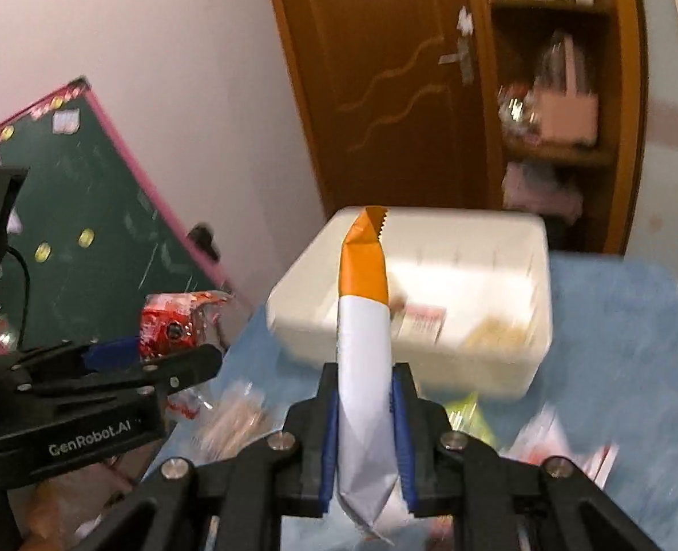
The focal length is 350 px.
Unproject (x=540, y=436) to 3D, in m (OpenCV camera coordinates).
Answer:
(0.166, 0.134, 0.233)

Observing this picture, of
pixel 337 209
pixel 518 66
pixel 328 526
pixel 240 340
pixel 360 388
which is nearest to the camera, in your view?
pixel 360 388

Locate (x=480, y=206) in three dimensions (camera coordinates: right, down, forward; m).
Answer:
(0.654, -0.322, 1.510)

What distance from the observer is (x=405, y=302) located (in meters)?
0.47

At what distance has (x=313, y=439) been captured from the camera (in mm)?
80

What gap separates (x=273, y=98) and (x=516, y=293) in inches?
52.92

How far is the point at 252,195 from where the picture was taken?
134.3 centimetres

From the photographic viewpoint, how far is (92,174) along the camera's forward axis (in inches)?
23.68

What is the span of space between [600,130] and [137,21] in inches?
54.54

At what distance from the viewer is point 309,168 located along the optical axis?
1.70 m

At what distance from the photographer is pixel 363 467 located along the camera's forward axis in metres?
0.09

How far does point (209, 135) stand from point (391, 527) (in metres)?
1.22

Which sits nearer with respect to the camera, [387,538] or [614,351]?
[387,538]

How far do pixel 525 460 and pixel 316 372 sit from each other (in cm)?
26.1

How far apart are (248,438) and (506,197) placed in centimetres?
110.0

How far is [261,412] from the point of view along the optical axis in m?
0.34

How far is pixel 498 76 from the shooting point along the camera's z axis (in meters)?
1.11

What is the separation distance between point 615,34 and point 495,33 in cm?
66.5

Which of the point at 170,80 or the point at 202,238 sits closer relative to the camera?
the point at 202,238

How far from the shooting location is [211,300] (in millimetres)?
197

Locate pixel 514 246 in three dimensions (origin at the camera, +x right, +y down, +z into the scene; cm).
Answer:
(24.9, -4.2, 45.5)

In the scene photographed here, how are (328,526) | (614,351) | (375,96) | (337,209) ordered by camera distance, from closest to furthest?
(328,526) < (614,351) < (375,96) < (337,209)
